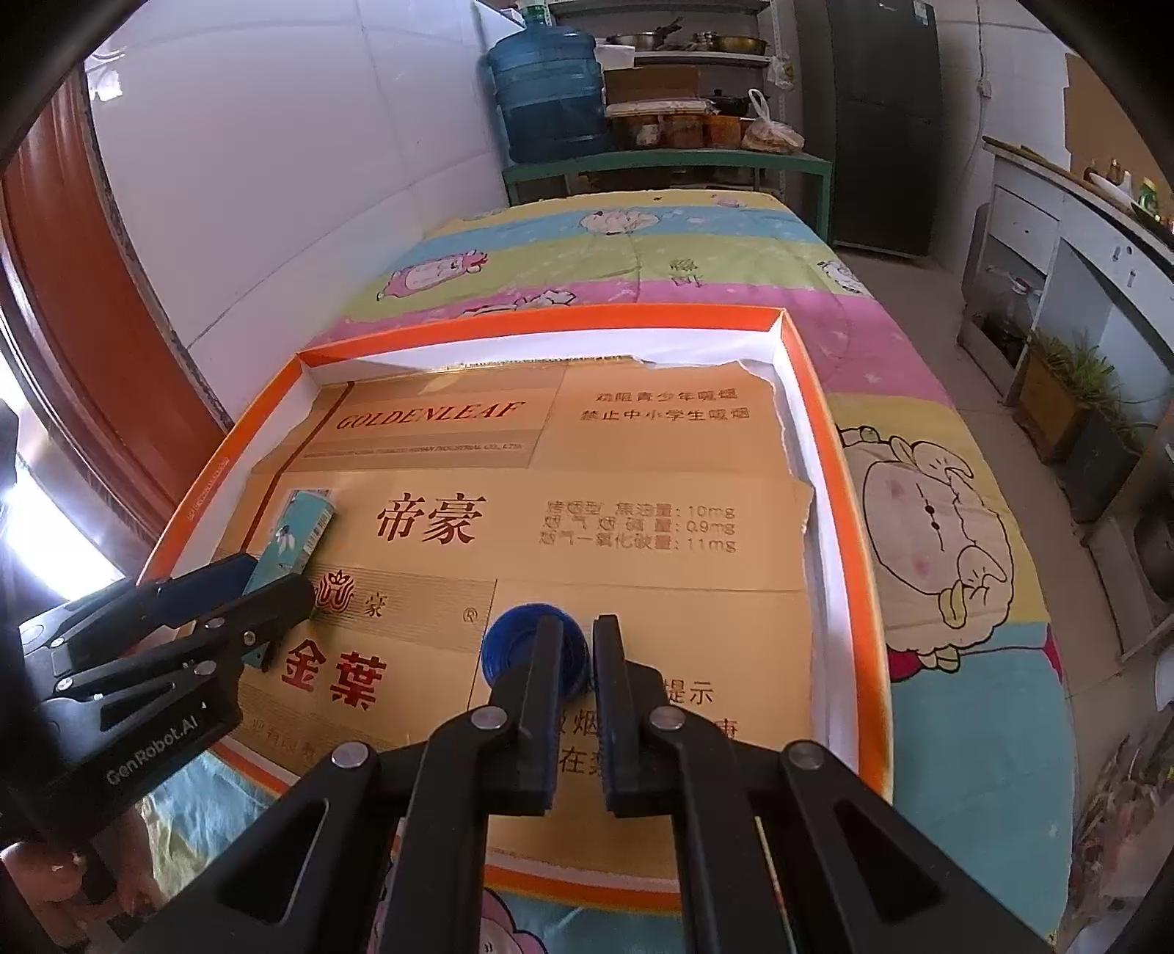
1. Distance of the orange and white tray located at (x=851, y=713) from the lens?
9.4 cm
